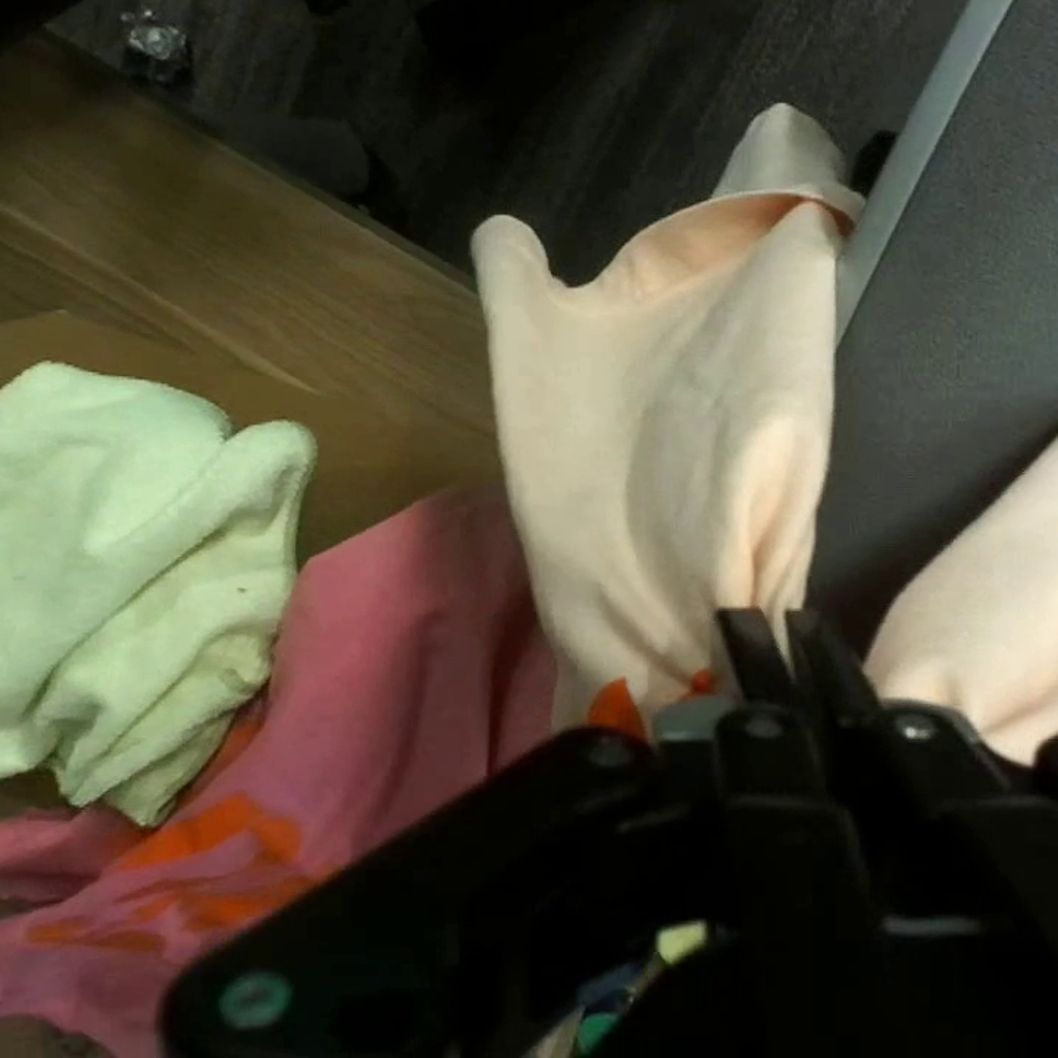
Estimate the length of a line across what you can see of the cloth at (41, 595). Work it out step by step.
Real size ≈ 16.2 cm
Endpoints: (37, 366), (45, 762)
Size in pixels = sqrt((45 - 37)^2 + (762 - 366)^2) = 396 px
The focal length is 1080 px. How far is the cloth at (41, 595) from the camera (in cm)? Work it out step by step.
Distance from the camera = focal length * real size / size in pixels = 1080 * 16.2 / 396 = 44.2 cm
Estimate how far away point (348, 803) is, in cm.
41.5
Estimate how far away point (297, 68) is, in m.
1.340
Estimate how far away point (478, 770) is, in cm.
39.8
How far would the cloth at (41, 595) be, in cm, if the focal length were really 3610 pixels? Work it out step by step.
Distance from the camera = focal length * real size / size in pixels = 3610 * 16.2 / 396 = 147.7 cm
